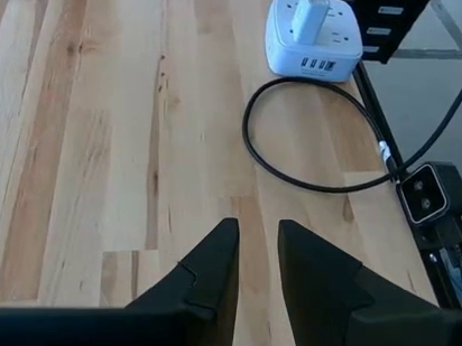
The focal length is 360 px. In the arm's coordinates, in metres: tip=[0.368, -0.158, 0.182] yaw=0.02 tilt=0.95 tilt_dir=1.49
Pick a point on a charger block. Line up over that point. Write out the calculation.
Charger block: at (324, 61)
Where the gripper would land: (206, 342)
Gap right in the image ≈ 0.118 m
Gap up in the image ≈ 0.275 m
Image right, in the arm's axes = (cos(yaw), sin(yaw)) = (cos(0.02), sin(0.02)) = (1.000, 0.020)
Image up, in the arm's axes = (-sin(yaw), cos(yaw)) = (-0.020, 1.000)
Move = gap right × image right + gap up × image up = 0.118 × (1.000, 0.020) + 0.275 × (-0.020, 1.000) = (0.112, 0.277) m
Target = tip + move = (0.368, -0.158) + (0.112, 0.277) = (0.480, 0.119) m
Distance to move = √(0.112² + 0.277²) = 0.299 m
Lined up before moving (within 0.02 m)? 0.299 ≥ 0.02, so no
